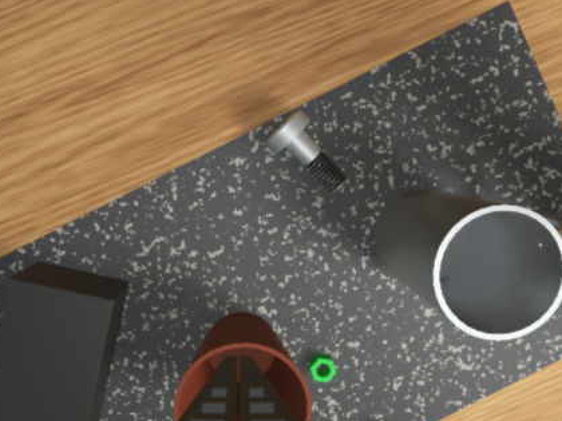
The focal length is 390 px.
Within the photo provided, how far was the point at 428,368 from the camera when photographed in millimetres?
368

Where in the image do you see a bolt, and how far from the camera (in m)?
(305, 150), 0.298 m

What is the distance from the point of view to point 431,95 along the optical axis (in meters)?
0.332

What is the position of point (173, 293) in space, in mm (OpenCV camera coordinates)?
(-92, 69, 332)

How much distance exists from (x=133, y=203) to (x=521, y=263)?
0.291 metres

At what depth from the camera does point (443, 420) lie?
0.377m

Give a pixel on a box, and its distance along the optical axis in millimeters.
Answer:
(48, 377), 286 millimeters

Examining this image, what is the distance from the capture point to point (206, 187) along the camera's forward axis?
0.322m

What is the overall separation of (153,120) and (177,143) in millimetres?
27

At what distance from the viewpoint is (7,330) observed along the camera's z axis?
27.8cm

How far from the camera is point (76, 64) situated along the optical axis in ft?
0.969

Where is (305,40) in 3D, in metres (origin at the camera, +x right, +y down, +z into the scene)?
(0.019, -0.139, 0.314)

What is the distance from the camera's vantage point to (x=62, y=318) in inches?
11.06

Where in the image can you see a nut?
(321, 373)

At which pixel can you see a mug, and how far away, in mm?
[481, 262], 330 mm

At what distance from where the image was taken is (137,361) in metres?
0.337
